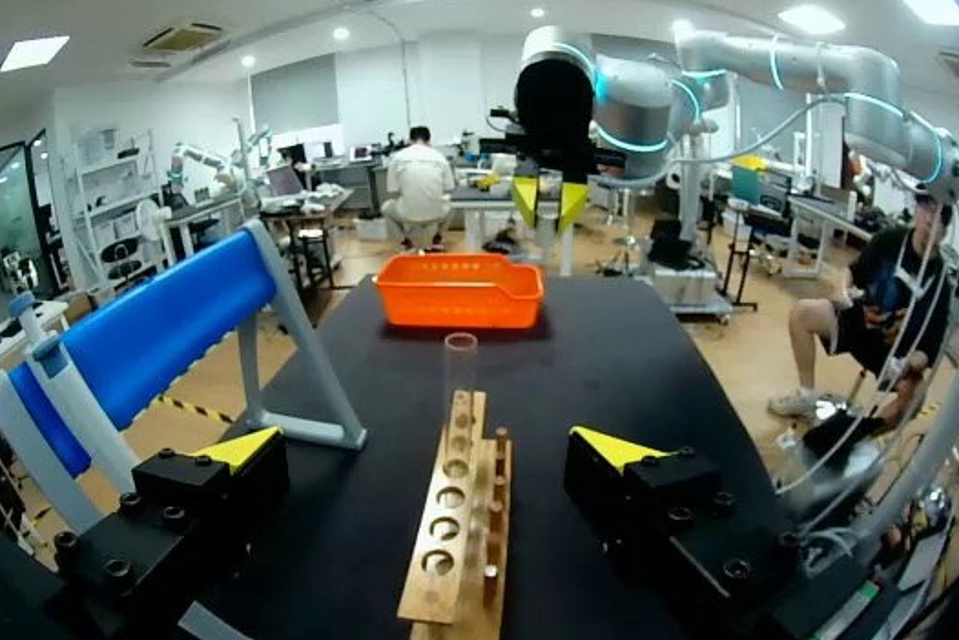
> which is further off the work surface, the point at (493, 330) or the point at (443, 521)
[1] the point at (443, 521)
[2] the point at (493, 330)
[1]
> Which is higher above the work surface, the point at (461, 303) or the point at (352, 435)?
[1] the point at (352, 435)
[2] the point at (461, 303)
[2]
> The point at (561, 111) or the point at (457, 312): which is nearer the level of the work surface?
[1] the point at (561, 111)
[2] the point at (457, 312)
[2]
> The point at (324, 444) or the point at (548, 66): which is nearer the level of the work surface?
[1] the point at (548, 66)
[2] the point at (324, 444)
[2]
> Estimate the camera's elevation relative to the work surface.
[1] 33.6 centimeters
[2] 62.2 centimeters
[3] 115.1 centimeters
[1]
